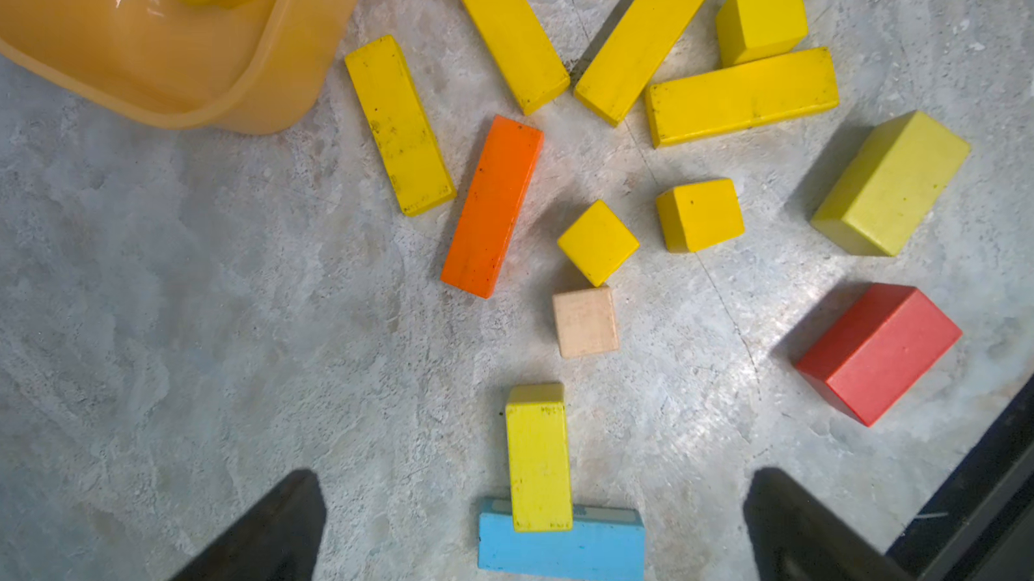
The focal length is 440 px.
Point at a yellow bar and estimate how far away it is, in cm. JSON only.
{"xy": [660, 13], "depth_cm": 22.7}
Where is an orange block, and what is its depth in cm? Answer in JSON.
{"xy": [513, 146], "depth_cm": 23.1}
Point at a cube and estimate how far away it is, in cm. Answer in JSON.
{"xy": [895, 333], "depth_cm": 19.8}
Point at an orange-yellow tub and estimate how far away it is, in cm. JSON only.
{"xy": [75, 5], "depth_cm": 24.0}
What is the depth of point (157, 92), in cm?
24.8
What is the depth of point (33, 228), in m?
0.268
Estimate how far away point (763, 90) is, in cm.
22.1
